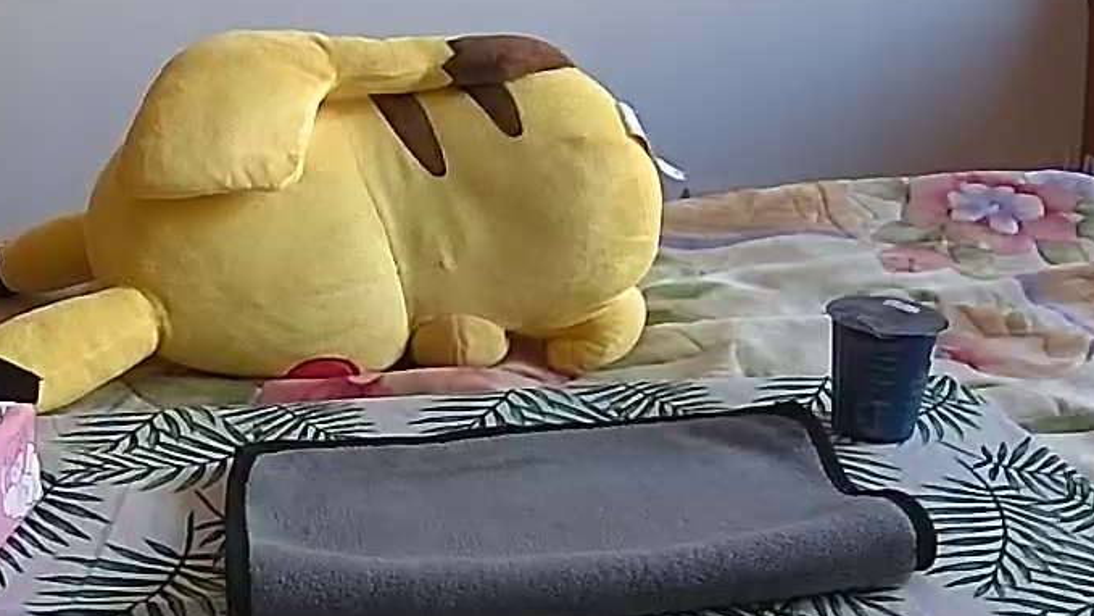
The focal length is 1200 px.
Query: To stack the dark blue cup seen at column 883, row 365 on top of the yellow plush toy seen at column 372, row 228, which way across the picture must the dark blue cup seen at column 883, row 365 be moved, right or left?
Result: left
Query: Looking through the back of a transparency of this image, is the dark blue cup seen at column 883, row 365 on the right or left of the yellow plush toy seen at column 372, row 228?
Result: left
